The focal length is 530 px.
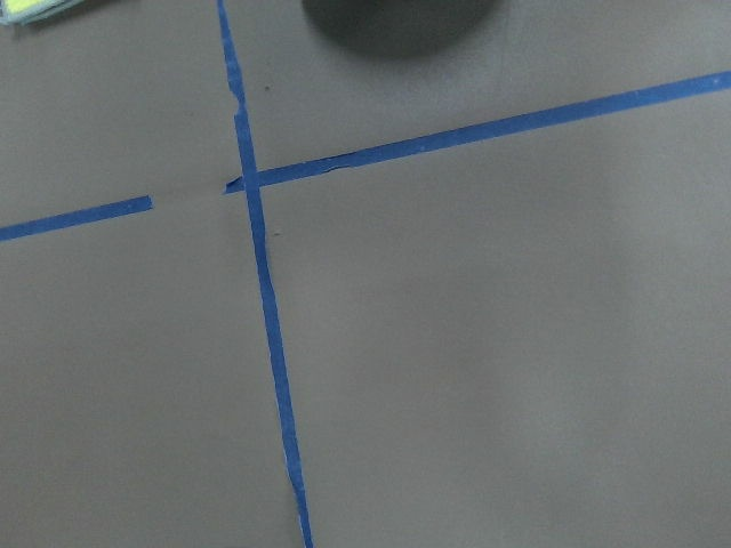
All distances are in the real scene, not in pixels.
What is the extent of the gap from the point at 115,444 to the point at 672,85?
0.42m

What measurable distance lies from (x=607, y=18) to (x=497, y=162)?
105 millimetres

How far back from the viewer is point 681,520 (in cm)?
30.5

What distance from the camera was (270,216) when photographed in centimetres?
34.6

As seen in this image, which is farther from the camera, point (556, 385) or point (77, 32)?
point (77, 32)

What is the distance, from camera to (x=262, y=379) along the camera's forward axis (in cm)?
34.7

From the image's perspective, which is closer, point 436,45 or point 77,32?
point 436,45

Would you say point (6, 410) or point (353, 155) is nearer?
point (353, 155)

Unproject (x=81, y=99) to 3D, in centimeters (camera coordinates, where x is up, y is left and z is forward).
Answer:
(12.1, 20.0, 36.9)

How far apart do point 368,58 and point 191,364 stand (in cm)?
23.2

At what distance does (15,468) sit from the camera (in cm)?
37.8

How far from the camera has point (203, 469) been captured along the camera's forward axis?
0.35 meters

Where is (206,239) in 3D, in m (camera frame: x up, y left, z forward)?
(0.022, 0.108, 0.354)

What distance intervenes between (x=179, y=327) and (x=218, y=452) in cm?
8.8

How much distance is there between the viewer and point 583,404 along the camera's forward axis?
12.38 inches

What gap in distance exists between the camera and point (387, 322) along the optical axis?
13.15 inches

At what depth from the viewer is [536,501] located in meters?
0.32

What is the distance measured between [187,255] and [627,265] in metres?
0.28

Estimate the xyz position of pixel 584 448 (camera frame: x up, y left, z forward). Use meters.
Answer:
(-0.105, -0.129, 0.314)

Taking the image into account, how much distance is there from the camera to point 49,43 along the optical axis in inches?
14.71

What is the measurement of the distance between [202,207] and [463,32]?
0.20 meters
